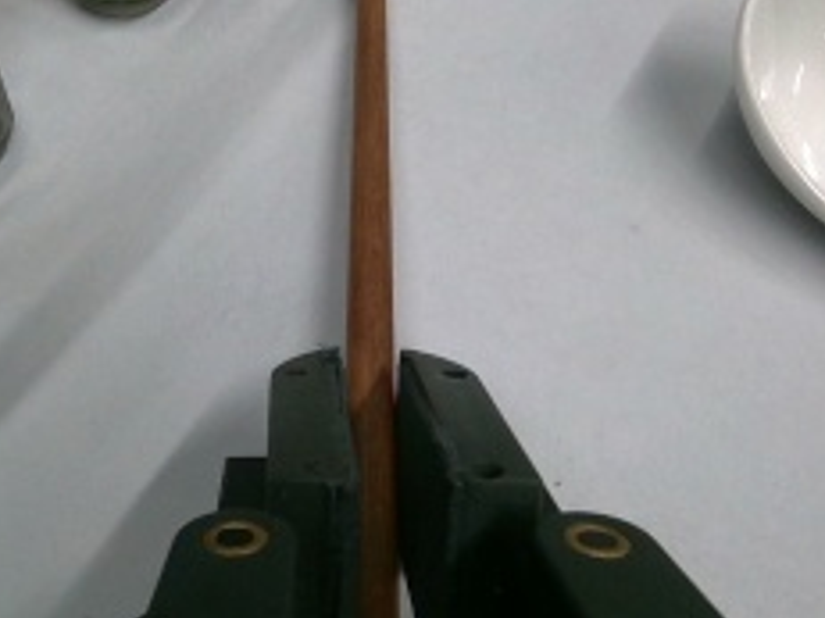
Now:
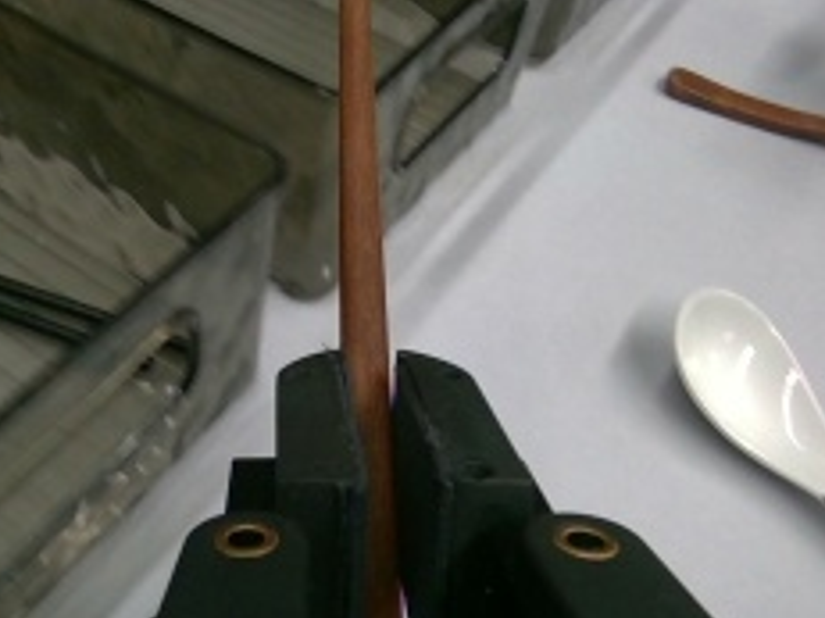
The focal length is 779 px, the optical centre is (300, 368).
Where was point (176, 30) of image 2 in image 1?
out of view
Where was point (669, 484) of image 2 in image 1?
[717, 293]
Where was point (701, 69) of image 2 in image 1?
out of view
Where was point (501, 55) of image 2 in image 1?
out of view
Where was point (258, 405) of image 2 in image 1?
[23, 191]
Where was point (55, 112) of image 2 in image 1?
out of view
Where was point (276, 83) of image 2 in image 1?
out of view
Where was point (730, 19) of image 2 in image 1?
out of view
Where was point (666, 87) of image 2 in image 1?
out of view
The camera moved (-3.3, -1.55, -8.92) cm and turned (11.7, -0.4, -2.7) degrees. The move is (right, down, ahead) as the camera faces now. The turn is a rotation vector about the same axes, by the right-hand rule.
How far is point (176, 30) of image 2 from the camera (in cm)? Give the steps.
Match in image 1: out of view, so can't triangulate
Depth by eye ≈ 19.7 cm
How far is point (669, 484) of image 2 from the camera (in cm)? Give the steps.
Match in image 1: (717, 293)
Lens distortion: small
Without the rotation = (717, 293) rotated by (-11.7, 0.4, 2.7) degrees = (725, 473)
Parallax in x = 725 − 669 = 56 px
Pixels from centre = 725 − 300 = 425 px
Depth = (focal length × move right − pixels from centre × move ahead) / parallax = (779 × (-3.3) − 425 × (-8.92)) / 56 = (-2570.7 − (-3791)) / 56 = 1220.3 / 56 = 21.8 cm
